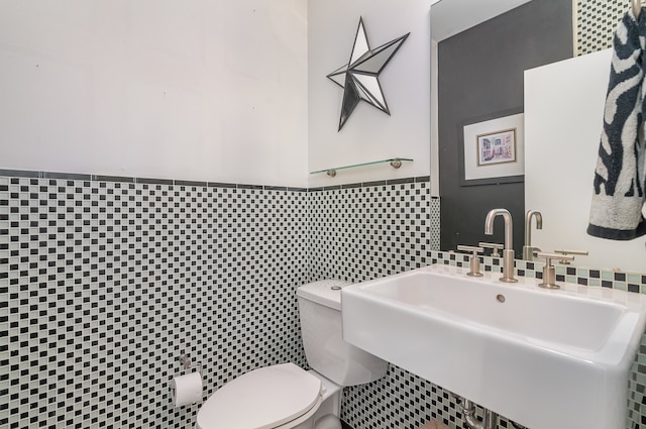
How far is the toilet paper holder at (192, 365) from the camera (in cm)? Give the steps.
Endpoints: (180, 364), (201, 364)
Real size ≈ 9.6 cm
Apparent size = 201 - 180 = 21 px
Focal length ≈ 290 px
Distance = focal length · real size / apparent size = 290 · 9.6 / 21 = 132.6 cm
